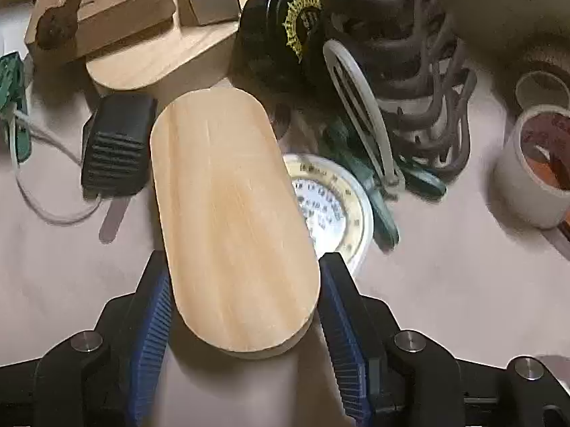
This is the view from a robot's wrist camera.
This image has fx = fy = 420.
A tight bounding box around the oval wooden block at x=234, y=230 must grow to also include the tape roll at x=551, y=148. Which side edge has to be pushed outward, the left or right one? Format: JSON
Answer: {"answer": "right"}
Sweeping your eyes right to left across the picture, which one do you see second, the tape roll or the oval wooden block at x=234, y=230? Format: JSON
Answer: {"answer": "the oval wooden block"}
